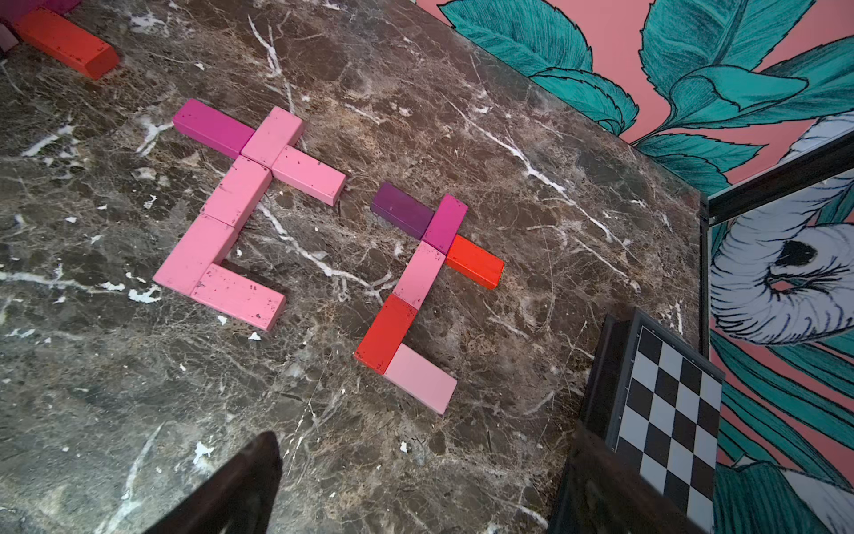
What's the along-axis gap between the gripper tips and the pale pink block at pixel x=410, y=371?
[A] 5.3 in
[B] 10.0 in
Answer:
[A]
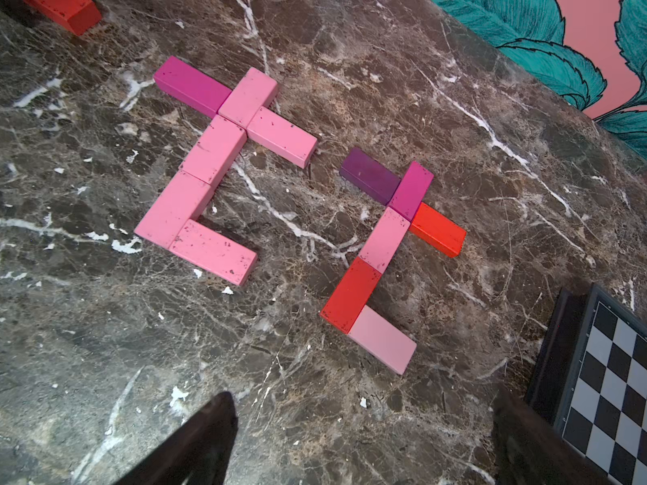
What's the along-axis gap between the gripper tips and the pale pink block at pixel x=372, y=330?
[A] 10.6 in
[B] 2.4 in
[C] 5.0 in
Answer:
[C]
